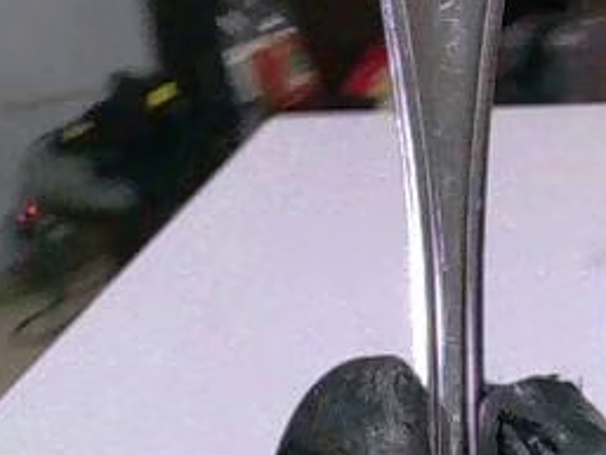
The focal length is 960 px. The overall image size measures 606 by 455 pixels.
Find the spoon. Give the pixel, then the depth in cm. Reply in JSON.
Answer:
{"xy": [439, 116], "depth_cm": 10.6}

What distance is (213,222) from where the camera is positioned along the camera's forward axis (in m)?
0.65

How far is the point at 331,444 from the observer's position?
0.253ft

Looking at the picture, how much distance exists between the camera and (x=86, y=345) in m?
0.50

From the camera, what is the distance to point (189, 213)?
67.1cm

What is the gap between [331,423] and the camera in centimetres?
8.1

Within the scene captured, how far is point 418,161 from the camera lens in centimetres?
10.5

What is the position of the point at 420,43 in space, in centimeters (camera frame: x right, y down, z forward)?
(1.3, -2.0, 10.9)

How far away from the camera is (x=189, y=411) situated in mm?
425

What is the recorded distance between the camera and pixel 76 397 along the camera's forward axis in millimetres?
449
